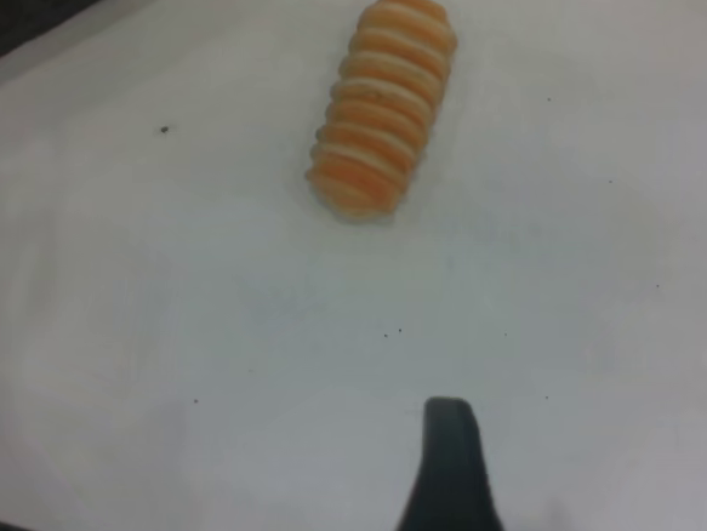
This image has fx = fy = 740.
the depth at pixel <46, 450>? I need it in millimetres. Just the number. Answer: 401
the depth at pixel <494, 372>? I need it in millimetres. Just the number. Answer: 411
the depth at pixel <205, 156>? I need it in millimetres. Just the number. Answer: 460
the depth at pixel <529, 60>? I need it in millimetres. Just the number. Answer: 479
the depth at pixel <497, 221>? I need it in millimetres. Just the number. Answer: 441
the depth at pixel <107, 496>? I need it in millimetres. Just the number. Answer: 393
